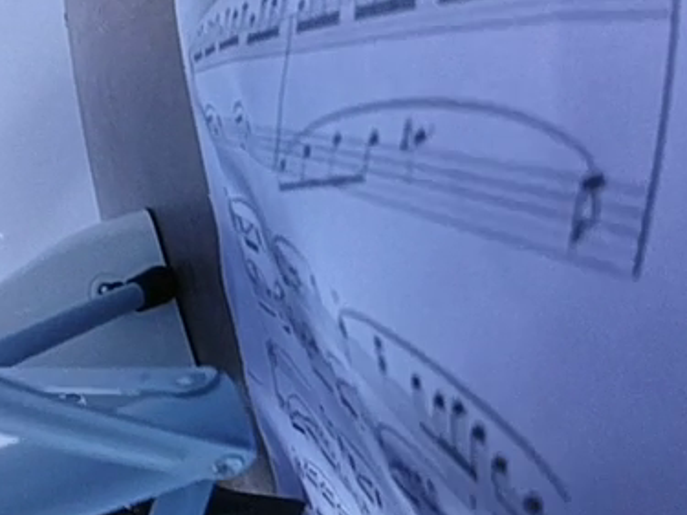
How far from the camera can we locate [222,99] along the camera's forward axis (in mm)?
173

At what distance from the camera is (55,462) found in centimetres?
10.9

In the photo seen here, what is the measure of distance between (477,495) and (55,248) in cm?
29.1

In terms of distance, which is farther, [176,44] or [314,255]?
[176,44]

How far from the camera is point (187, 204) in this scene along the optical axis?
249mm

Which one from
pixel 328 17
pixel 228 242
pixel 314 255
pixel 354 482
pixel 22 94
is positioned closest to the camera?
pixel 328 17

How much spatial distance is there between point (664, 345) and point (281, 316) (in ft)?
0.411

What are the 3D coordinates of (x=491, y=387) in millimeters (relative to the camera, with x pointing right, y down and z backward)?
(23, 21, -95)

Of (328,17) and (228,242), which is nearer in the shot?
(328,17)

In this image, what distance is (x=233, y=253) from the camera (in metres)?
0.205

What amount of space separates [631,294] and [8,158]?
2.355 ft

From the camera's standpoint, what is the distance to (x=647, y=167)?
6.0 centimetres

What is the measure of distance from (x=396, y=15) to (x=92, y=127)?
496 millimetres

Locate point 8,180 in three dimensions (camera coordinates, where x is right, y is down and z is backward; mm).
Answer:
(-388, -88, -645)

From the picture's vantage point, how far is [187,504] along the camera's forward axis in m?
0.126

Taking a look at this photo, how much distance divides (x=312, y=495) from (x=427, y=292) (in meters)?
0.130

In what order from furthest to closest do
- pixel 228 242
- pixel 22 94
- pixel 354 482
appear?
pixel 22 94, pixel 228 242, pixel 354 482

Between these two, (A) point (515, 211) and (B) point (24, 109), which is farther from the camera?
(B) point (24, 109)

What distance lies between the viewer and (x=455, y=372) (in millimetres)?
104

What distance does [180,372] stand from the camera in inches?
5.20

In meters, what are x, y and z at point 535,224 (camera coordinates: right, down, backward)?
(0.025, -0.004, -0.077)

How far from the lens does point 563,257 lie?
74 mm

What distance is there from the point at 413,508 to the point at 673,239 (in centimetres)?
9.7
